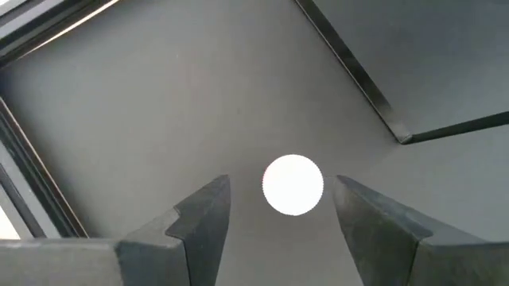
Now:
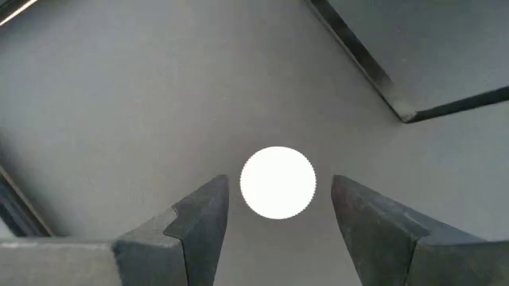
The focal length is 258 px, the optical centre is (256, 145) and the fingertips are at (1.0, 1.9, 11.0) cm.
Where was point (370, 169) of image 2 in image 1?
[369, 181]
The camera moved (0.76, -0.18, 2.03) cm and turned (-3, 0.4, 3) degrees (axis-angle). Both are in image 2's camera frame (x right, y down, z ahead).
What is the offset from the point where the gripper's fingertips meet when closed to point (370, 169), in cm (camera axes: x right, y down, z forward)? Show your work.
Match in image 1: (369, 181)
Lens distortion: small
Corrected for the turn = (369, 181) rotated by (3, -0.4, -3) degrees = (368, 161)
Parallax in y = 161 − 169 = -8 px, too small to triangulate
Estimated depth ≈ 16.3 cm
Right of the camera = (x − centre x) × depth / focal length = (370 − 256) × 16.3 / 258 = 7.2 cm
Down from the camera = (y − centre y) × depth / focal length = (169 − 145) × 16.3 / 258 = 1.5 cm
From the fingertips = (right, down, depth) − fingertips = (7.2, 1.5, 16.3) − (1.0, 1.9, 11.0) = (6.2, -0.4, 5.3) cm
Between the fingers? no
